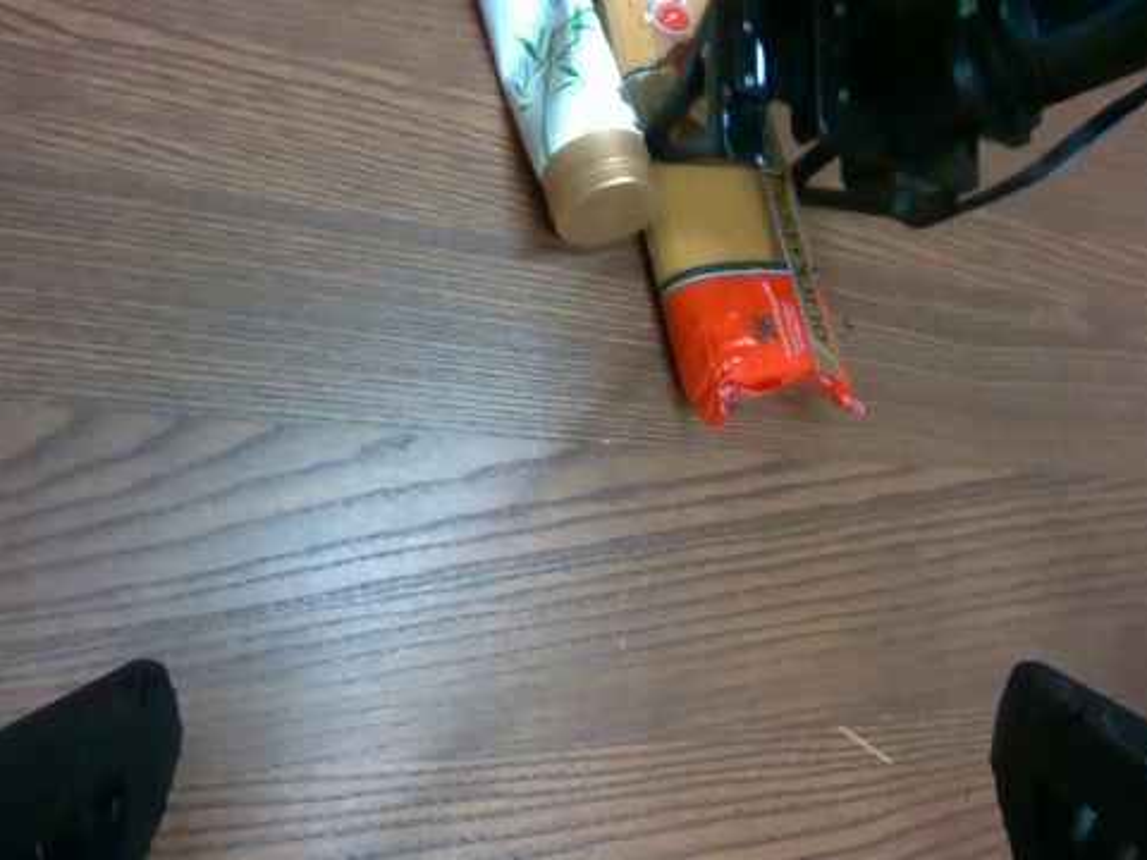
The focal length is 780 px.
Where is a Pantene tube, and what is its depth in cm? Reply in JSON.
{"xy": [579, 127], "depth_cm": 31.6}
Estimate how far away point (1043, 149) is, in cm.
51.1
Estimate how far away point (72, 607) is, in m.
0.245
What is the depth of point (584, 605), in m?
0.311
